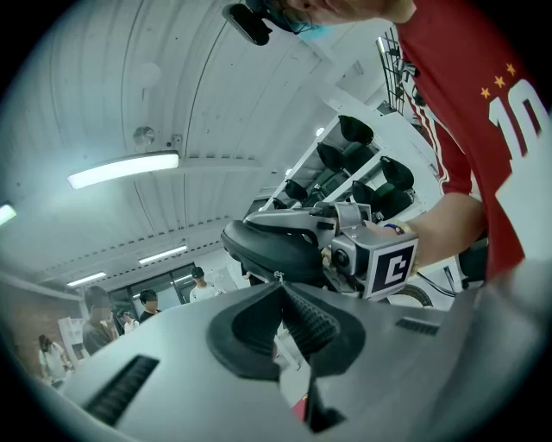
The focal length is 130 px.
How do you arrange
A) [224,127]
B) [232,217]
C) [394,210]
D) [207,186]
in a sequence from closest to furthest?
[394,210], [224,127], [207,186], [232,217]

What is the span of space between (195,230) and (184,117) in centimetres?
256.6

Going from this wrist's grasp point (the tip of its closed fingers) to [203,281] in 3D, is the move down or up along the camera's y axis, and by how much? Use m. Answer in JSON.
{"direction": "down", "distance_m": 0.808}

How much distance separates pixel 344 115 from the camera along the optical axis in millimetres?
740

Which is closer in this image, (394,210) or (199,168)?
(394,210)

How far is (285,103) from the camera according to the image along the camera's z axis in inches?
57.81

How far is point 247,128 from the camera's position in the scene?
1570 mm

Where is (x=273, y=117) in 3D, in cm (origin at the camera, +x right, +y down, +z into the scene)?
(-7.6, -147.8, 161.4)

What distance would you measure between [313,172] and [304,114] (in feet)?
3.52

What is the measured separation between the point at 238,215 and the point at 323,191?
2664 millimetres

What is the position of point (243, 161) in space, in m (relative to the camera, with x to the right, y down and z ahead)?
(-0.587, -0.970, 2.017)

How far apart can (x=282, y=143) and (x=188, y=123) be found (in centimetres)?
133.5

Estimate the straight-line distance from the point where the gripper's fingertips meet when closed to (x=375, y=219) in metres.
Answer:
1.20

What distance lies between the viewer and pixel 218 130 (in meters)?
1.38

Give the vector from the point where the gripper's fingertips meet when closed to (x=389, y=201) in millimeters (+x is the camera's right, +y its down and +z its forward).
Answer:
(811, -186, 685)

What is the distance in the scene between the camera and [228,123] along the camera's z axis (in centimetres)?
137.5

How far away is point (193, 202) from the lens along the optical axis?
7.303 ft

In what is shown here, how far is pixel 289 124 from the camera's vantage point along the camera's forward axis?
5.649 feet

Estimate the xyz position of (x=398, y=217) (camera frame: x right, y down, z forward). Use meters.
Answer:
(0.870, -0.017, 0.759)

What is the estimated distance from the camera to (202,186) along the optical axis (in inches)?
80.15

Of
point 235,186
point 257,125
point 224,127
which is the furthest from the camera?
point 235,186

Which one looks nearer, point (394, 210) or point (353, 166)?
point (394, 210)

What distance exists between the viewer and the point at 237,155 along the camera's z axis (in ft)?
6.29

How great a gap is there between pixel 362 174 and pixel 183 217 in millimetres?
3050

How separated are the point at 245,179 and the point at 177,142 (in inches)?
58.57

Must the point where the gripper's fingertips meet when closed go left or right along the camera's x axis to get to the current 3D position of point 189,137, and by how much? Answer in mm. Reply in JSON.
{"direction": "left", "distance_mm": 1080}

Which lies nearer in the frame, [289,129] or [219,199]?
[289,129]
